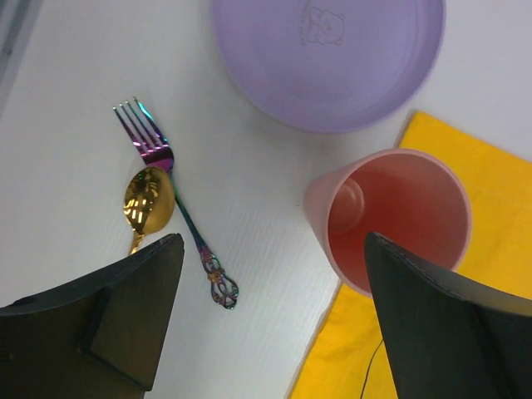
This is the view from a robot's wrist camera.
When listing objects in order starting from the image's left edge, does the pink cup come before or after the gripper? Answer: after
During a right-to-left gripper sweep in the camera's view, is the pink cup reached after or before the gripper's present spot? Answer: before
